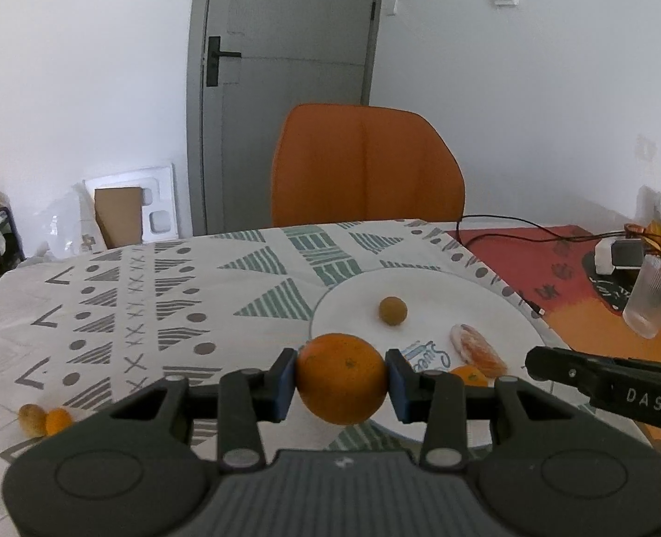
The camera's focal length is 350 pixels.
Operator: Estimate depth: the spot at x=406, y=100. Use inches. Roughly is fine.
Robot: The depth of the spot at x=406, y=100 is 53 in.
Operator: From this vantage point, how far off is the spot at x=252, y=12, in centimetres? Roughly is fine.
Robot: From the viewpoint of this photo, the spot at x=252, y=12 is 121 cm away.
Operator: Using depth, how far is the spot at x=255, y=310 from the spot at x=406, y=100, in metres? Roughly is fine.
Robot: The real-world distance between the spot at x=255, y=310 and the spot at x=406, y=100 is approximately 1.33 m.
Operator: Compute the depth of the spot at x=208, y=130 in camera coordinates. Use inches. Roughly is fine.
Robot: The distance from the camera to the spot at x=208, y=130 is 56 in.
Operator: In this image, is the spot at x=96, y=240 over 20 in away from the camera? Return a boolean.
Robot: true
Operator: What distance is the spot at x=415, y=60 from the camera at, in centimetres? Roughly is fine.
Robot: The range from the camera to the spot at x=415, y=60 is 123 cm.
